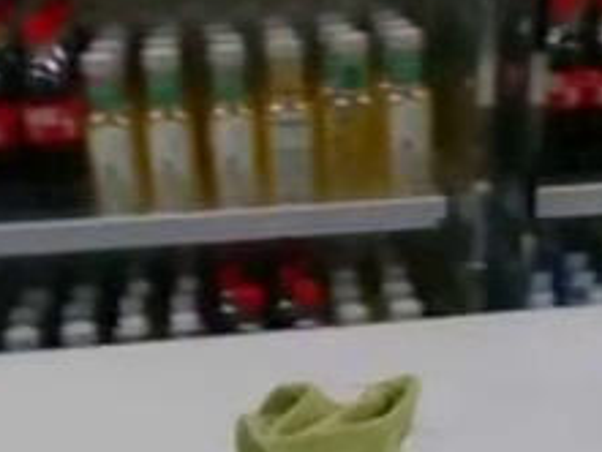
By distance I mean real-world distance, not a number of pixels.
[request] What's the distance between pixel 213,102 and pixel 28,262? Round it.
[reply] About 41 cm.
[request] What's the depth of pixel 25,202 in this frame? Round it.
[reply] About 110 cm.
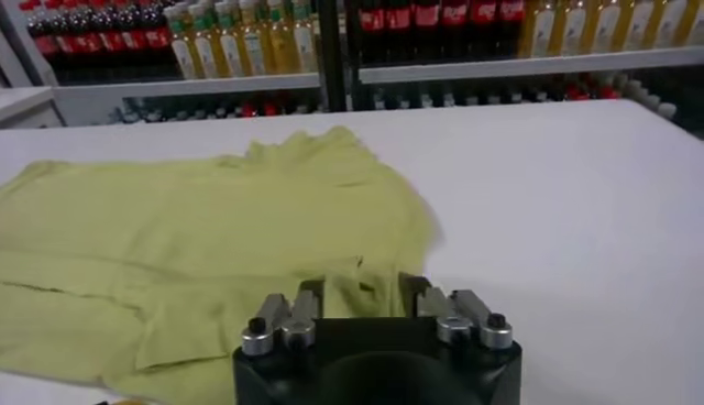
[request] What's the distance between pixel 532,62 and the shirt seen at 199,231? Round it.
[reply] About 93 cm.
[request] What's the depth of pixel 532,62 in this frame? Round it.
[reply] About 94 cm.
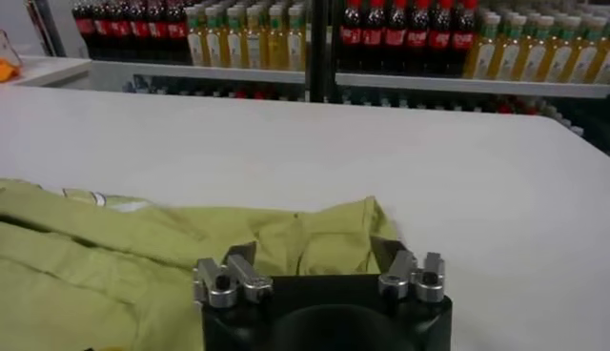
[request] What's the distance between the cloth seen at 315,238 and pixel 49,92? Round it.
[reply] About 73 cm.
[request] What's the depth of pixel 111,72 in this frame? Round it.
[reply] About 119 cm.
